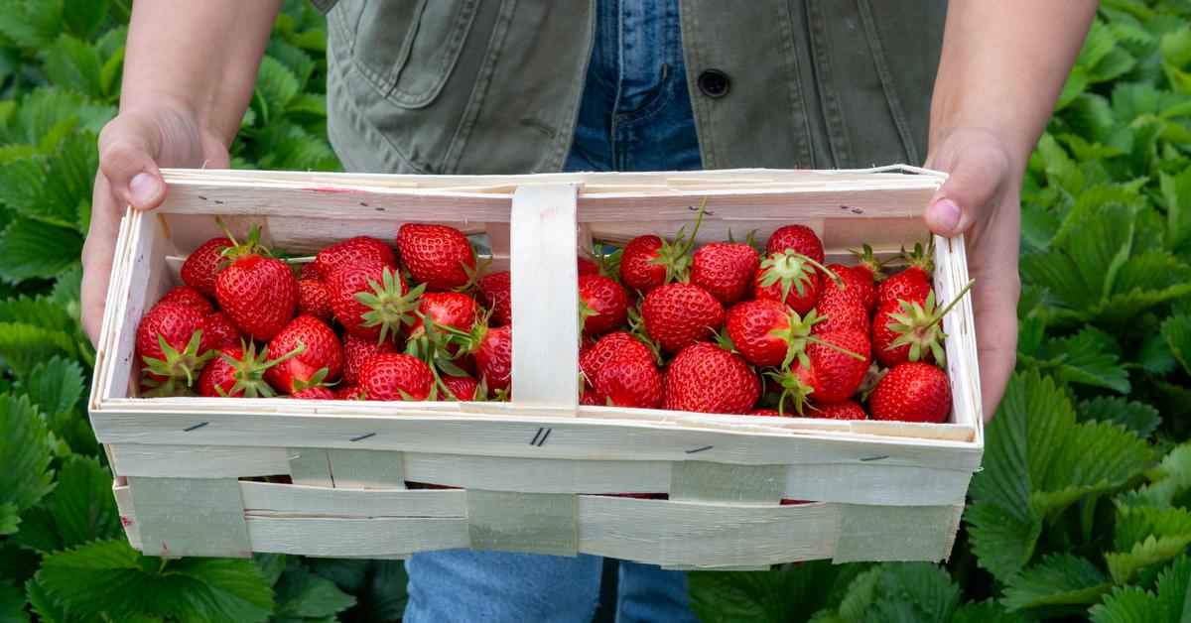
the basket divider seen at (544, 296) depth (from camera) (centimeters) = 70.8
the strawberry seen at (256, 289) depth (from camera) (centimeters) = 77.1
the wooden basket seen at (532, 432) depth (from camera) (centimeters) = 71.6
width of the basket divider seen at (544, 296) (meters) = 0.026
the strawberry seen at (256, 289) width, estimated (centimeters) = 3.6
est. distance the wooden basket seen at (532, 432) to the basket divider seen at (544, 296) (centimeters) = 5.6
